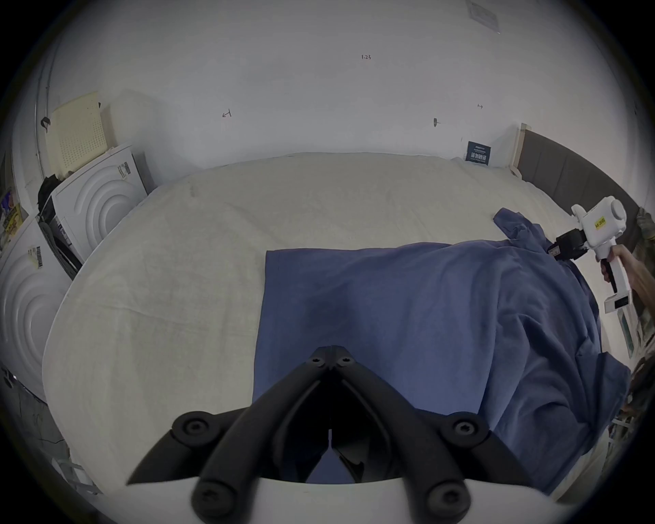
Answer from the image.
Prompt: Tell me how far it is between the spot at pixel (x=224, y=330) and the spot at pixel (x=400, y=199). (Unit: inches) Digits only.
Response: 15.5

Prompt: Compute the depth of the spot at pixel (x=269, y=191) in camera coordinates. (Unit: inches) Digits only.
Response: 17.1

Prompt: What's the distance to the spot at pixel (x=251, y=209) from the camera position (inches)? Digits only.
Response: 14.7

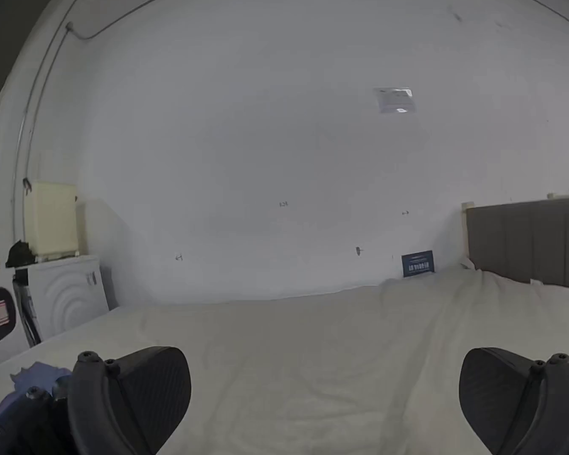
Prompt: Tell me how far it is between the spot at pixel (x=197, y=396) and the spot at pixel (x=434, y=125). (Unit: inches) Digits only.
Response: 59.9

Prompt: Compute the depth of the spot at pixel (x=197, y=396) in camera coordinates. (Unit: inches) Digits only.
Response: 16.5

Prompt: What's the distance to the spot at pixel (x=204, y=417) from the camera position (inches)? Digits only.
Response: 13.8

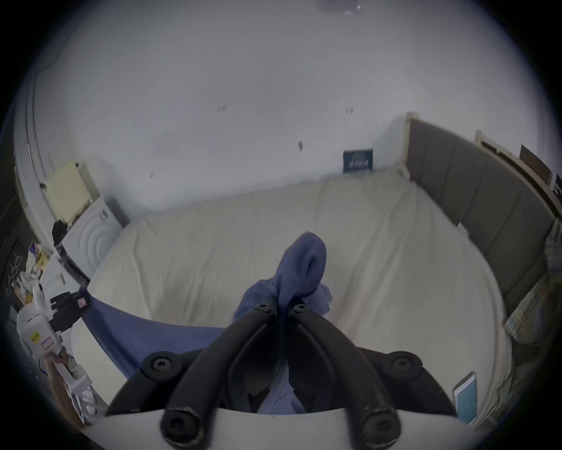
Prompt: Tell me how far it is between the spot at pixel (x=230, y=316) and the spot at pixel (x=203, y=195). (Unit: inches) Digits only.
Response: 32.9

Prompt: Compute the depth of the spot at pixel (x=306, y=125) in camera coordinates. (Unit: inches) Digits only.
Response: 28.3

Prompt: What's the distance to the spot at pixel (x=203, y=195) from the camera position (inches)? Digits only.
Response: 39.1

